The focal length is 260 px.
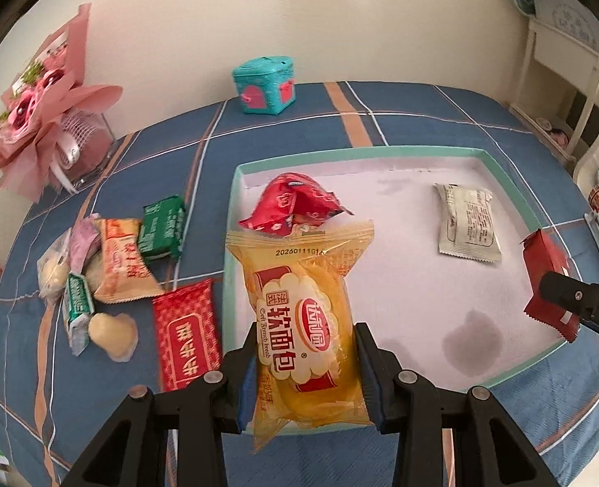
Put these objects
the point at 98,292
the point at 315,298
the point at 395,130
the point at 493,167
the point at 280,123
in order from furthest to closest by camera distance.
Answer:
the point at 280,123, the point at 395,130, the point at 493,167, the point at 98,292, the point at 315,298

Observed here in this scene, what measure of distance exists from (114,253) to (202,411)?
18.6cm

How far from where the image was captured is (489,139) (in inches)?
11.69

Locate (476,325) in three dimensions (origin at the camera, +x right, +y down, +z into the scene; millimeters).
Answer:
(140, 62, 156)

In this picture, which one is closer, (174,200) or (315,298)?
(315,298)

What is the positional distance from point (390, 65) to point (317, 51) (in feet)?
0.499

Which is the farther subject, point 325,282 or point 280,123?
point 280,123

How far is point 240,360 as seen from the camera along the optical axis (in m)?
0.087

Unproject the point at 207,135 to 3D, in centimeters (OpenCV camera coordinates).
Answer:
(-14.2, -16.9, 34.9)

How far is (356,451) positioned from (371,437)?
14mm

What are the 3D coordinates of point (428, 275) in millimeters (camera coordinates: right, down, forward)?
(105, 25, 186)

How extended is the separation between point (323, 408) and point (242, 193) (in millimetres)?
209

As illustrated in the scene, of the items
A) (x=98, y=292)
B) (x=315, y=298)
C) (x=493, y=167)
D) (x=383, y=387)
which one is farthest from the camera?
(x=493, y=167)

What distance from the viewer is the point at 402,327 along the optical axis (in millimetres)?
166

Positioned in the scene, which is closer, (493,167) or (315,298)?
(315,298)

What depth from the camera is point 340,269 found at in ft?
0.389

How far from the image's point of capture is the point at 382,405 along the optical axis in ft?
0.210

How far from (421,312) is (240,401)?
0.150m

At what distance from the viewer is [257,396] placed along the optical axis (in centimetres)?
8.8

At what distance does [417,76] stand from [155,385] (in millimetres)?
651

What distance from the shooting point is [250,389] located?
8.0 centimetres

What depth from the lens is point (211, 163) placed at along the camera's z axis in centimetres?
30.2

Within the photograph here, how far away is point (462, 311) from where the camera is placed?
16.5 centimetres
